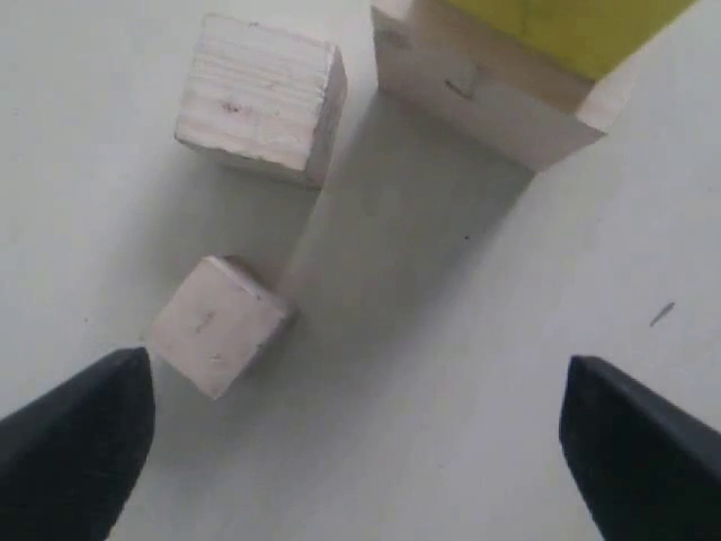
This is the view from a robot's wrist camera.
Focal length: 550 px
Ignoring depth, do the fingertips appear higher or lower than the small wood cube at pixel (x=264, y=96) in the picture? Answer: lower
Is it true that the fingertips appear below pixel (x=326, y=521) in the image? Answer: no
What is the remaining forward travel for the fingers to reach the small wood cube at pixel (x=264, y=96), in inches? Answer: 4.1
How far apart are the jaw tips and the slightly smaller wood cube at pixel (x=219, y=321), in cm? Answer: 10.3
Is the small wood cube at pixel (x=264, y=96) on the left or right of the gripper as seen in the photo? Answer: left
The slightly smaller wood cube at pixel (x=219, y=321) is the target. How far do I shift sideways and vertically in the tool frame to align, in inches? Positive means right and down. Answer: -2.1, 1.1
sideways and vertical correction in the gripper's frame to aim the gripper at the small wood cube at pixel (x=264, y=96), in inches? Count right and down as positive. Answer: -1.4, -2.0
